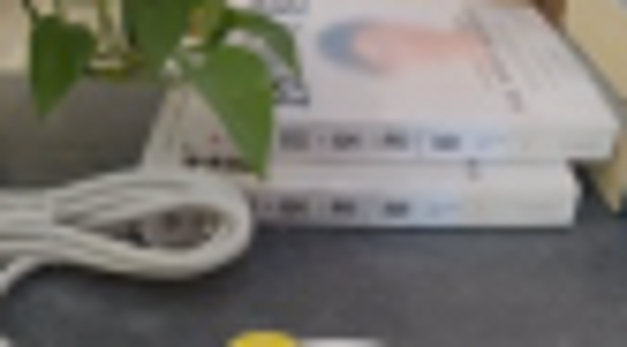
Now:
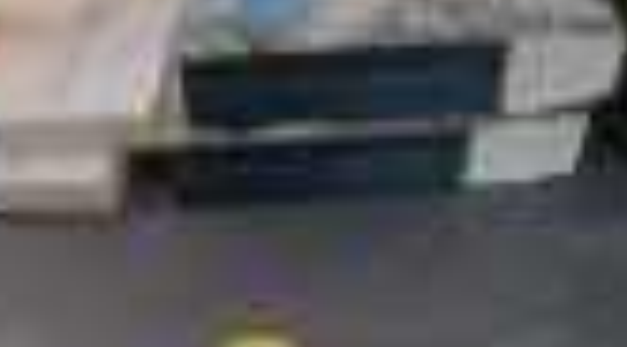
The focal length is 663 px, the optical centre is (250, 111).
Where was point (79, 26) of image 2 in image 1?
[474, 40]
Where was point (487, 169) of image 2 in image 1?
out of view
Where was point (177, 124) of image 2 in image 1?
out of view
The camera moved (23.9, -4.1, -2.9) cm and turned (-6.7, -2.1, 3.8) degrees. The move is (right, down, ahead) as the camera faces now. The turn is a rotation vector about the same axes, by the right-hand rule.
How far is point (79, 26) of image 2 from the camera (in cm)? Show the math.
In image 1: (474, 40)
Lens distortion: too large to triangulate
Depth by eye ≈ 38.0 cm
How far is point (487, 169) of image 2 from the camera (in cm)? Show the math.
In image 1: out of view, so can't triangulate
Depth by eye ≈ 31.1 cm
